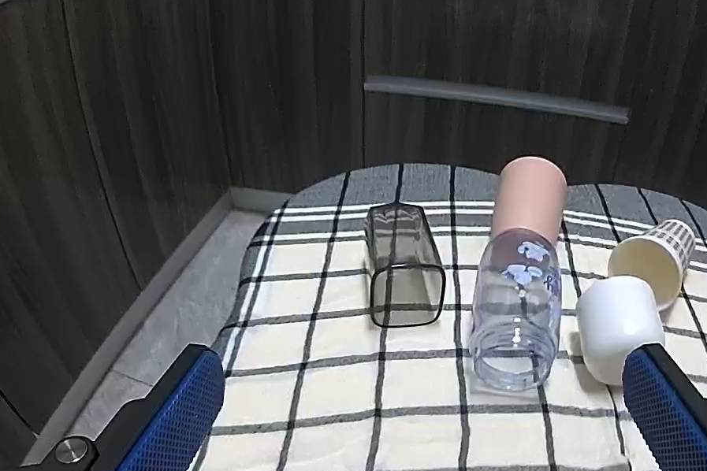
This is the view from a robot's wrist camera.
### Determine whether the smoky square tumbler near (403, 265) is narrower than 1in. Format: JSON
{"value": false}

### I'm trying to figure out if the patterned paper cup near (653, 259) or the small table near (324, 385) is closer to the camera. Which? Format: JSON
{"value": "small table"}

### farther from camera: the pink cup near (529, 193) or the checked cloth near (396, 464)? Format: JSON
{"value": "pink cup"}

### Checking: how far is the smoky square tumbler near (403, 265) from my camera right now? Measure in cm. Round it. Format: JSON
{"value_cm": 35}

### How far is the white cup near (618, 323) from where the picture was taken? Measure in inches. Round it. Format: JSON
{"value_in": 13}

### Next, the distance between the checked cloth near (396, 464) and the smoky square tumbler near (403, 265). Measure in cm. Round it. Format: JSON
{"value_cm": 14}

